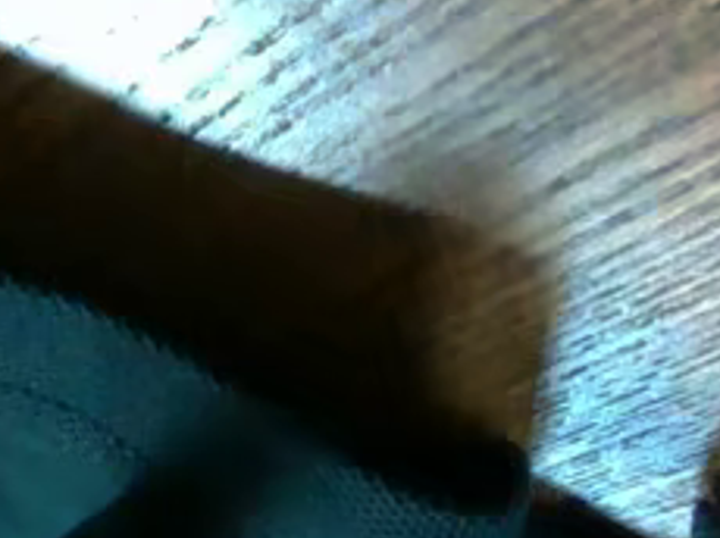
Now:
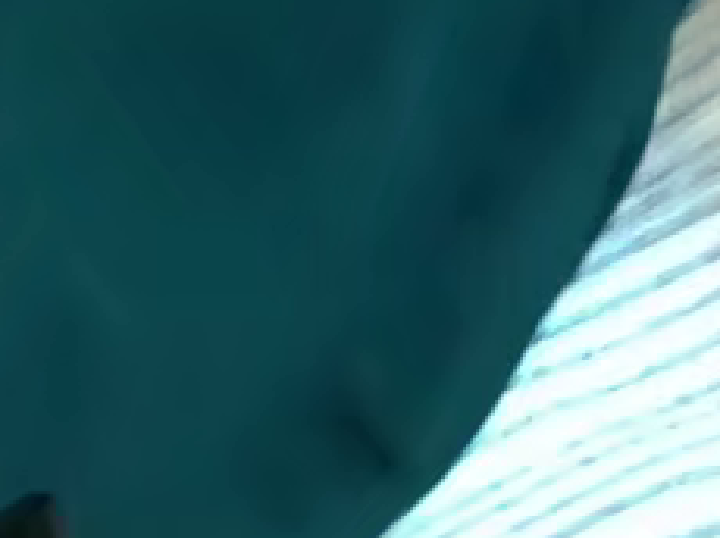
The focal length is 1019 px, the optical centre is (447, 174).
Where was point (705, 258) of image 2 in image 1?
out of view
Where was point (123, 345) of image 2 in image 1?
out of view
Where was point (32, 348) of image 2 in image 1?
out of view
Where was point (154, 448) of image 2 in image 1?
out of view
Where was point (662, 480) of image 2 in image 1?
out of view
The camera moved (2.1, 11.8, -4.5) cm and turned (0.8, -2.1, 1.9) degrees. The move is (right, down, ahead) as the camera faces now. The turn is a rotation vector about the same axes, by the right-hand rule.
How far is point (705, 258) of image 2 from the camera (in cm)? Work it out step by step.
In image 1: out of view, so can't triangulate
Estimated depth ≈ 18.7 cm
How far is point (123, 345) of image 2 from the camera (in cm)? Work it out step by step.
In image 1: out of view, so can't triangulate
Estimated depth ≈ 23.0 cm
